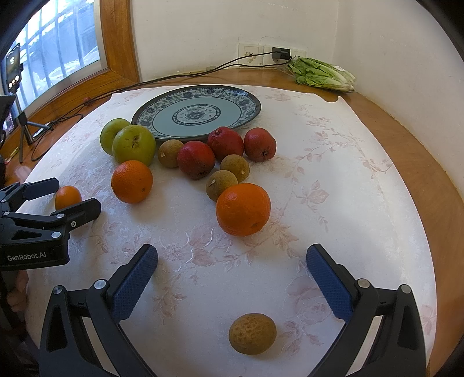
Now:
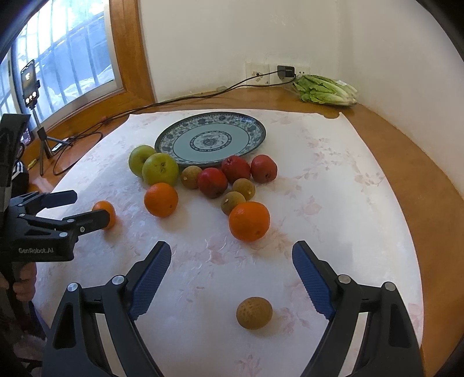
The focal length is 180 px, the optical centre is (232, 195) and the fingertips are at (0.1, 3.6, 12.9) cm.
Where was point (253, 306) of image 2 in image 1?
[253, 330]
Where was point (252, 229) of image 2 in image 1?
[247, 220]
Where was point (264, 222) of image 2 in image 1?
[264, 211]
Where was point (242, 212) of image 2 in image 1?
[235, 197]
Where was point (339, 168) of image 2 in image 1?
[345, 151]
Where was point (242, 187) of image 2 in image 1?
[234, 165]
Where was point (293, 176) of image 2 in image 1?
[294, 156]
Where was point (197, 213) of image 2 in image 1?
[176, 197]
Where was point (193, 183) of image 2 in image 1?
[172, 160]
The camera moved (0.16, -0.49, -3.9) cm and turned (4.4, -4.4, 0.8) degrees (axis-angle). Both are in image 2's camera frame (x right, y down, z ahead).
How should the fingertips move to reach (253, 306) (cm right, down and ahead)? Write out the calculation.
In image 1: (253, 330)
Lens distortion: too large to triangulate
Depth by eye ≈ 10.0 cm
Right of the camera ≈ 1.4 cm
Down from the camera ≈ 7.3 cm
From the fingertips = (right, down, depth) - fingertips = (1.4, 7.3, 10.0) - (0.1, 3.6, 12.9) = (1.3, 3.7, -2.9) cm
Is that point where the fingertips would close? no
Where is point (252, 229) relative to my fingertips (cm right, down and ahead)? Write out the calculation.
In image 1: (247, 220)
Lens distortion: small
Corrected for the turn = (247, 220) rotated by (-4.4, 4.4, -0.8) degrees = (262, 234)
Shift in x = 262 - 252 = 10 px
Pixels from centre = 262 - 232 = 30 px
Depth = (focal length × move right - pixels from centre × move ahead) / shift = (180 × 0.16 - 30 × (-3.9)) / 10 = (28.8 - (-117)) / 10 = 145.8 / 10 = 14.6 cm
Right of the camera = (x - centre x) × depth / focal length = (252 - 232) × 14.6 / 180 = 1.6 cm
Down from the camera = (y - centre y) × depth / focal length = (229 - 195) × 14.6 / 180 = 2.8 cm
From the fingertips = (right, down, depth) - fingertips = (1.6, 2.8, 14.6) - (0.1, 3.6, 12.9) = (1.5, -0.8, 1.7) cm
Is that point where the fingertips would close? no
